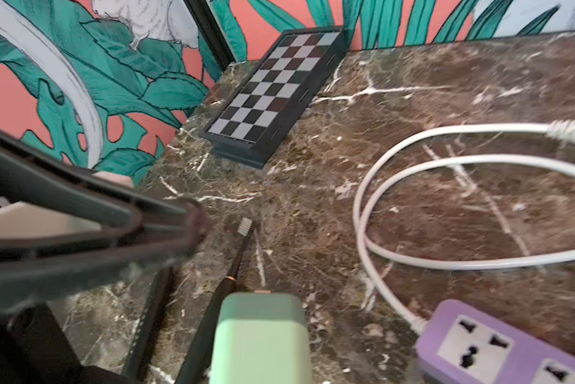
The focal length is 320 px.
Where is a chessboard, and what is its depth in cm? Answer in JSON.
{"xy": [264, 109], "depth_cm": 47.4}
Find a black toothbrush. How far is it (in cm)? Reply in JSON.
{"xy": [197, 358], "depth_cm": 32.2}
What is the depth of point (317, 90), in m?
0.496
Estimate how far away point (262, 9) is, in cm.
58.5
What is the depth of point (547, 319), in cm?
23.2
